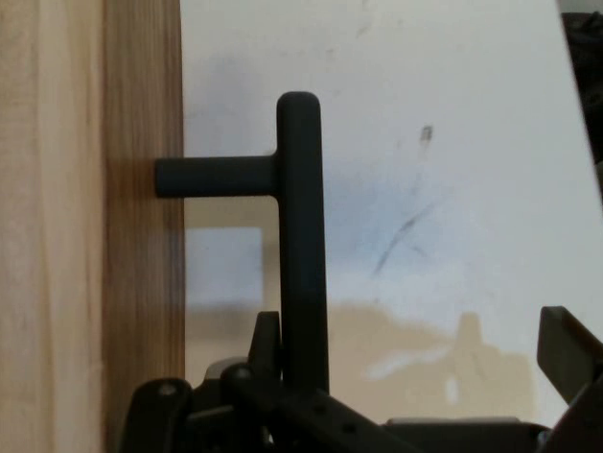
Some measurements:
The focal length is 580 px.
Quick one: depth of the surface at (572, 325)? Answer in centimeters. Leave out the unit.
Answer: 15.5
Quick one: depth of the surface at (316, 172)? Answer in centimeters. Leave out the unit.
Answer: 17.2
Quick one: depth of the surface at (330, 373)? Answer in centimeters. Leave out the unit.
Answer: 25.3
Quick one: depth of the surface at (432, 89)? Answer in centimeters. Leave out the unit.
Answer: 26.6
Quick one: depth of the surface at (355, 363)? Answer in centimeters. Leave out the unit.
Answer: 25.3
